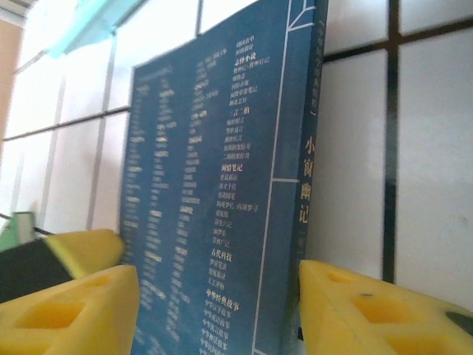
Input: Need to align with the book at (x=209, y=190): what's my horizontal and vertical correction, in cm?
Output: Left by 0.2 centimeters, then up by 0.2 centimeters
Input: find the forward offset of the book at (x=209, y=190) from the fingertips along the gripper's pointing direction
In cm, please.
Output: 4.6 centimeters
